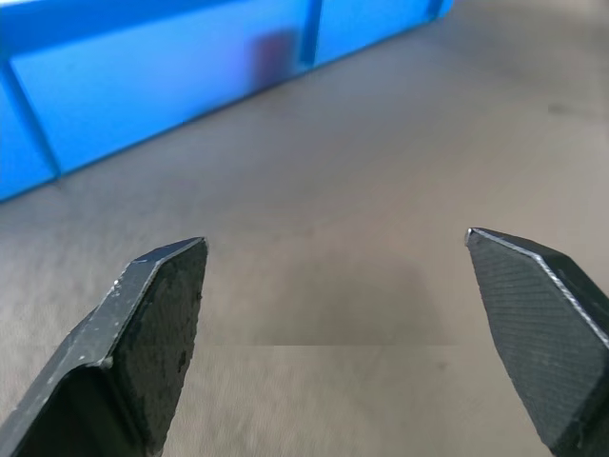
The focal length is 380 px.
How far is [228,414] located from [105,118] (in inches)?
4.46

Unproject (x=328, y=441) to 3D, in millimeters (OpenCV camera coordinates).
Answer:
(6, 55, 97)

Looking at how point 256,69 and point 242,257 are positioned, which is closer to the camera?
point 242,257

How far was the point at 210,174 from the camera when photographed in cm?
15.0

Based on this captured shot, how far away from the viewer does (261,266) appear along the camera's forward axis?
12.5 cm

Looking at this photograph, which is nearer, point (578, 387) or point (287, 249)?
point (578, 387)

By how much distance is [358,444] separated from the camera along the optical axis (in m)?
0.096

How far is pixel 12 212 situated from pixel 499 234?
6.16 inches

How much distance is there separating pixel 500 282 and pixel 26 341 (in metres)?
0.126

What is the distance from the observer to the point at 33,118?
121 millimetres

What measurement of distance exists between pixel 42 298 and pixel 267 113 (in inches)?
4.75

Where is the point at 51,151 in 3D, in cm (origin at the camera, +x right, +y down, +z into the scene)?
(-9.1, -2.9, 13.1)

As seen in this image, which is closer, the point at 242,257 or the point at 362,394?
the point at 362,394

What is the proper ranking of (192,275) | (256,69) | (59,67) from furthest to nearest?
(256,69), (59,67), (192,275)

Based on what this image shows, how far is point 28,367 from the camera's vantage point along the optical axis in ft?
0.324

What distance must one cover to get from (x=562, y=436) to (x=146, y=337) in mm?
74

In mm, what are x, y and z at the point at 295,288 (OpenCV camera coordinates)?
(-4, 18, 121)

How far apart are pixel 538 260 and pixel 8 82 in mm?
149

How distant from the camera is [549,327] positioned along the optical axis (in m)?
0.067

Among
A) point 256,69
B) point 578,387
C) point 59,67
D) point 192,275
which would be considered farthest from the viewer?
point 256,69

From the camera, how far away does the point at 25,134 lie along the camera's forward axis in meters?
0.122

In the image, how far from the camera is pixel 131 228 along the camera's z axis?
13.0 cm

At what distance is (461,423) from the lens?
98 millimetres
